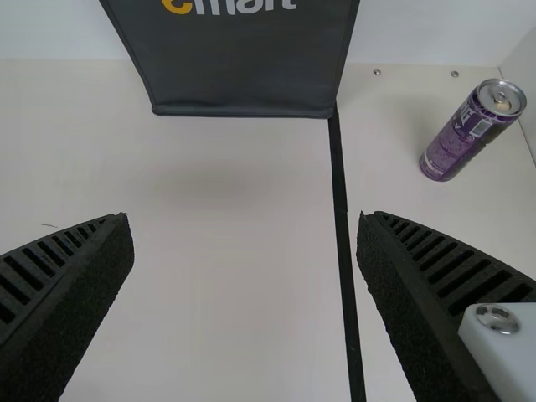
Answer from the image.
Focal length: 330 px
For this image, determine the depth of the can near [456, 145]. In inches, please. About 16.6 inches.
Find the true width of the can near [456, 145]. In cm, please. About 5.4 centimeters.
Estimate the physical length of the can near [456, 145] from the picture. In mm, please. About 158 millimeters.
